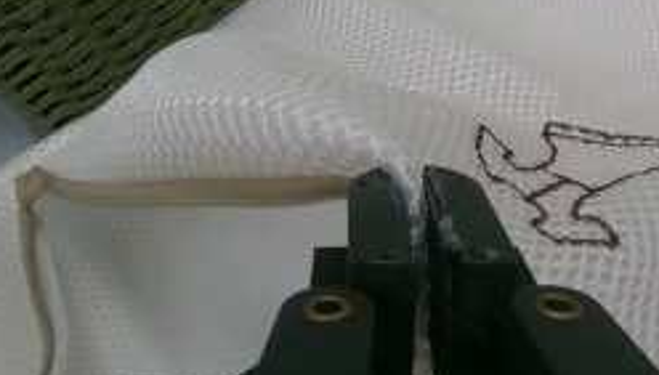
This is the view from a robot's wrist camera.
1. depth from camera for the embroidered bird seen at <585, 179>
About 20 cm.
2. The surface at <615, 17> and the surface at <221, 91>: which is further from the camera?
The surface at <615, 17>.
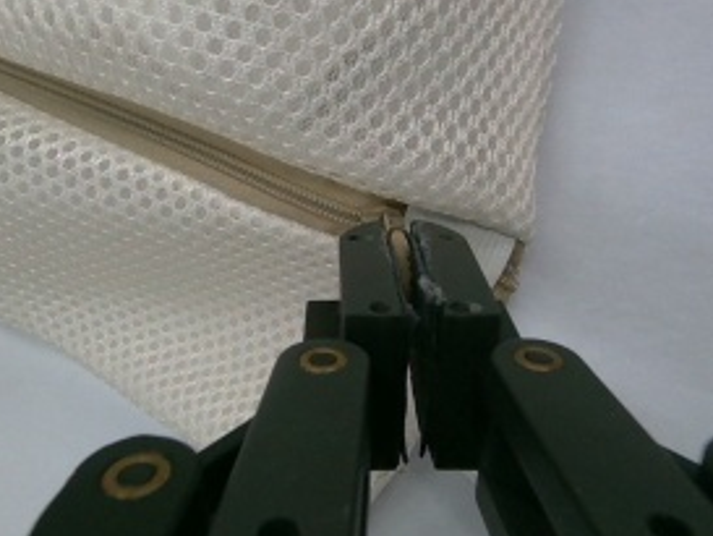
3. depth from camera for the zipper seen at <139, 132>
About 13 cm.
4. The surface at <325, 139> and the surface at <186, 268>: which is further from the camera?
The surface at <186, 268>.
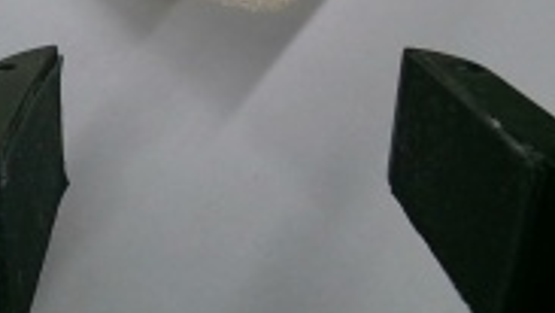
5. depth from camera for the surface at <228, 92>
About 16 cm.
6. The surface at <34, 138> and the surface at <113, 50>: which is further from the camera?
The surface at <113, 50>.
